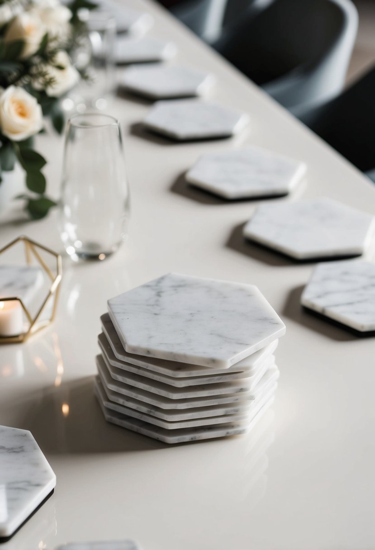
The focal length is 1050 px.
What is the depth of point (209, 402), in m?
0.67
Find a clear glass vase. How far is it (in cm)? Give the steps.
Position in the image: (94, 188)
Edge pixels: (93, 258), (94, 113)
Size in the image = √((94 − 93)² + (258 − 113)²) = 145 px
Actual size ≈ 11.8 cm
Depth = focal length × actual size / size in the image = 1050 × 11.8 / 145 = 85.4 cm
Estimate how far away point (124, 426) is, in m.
0.70
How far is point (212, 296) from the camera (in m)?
0.72
